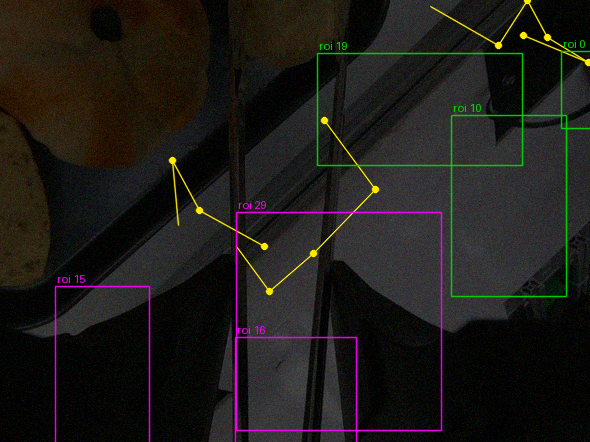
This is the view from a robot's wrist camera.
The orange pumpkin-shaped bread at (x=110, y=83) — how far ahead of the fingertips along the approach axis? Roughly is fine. 7 cm
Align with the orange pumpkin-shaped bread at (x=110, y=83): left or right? Left
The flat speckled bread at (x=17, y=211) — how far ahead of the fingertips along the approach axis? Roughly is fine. 4 cm
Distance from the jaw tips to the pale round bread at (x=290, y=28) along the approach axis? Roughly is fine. 13 cm
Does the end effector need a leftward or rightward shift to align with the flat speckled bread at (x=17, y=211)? Left
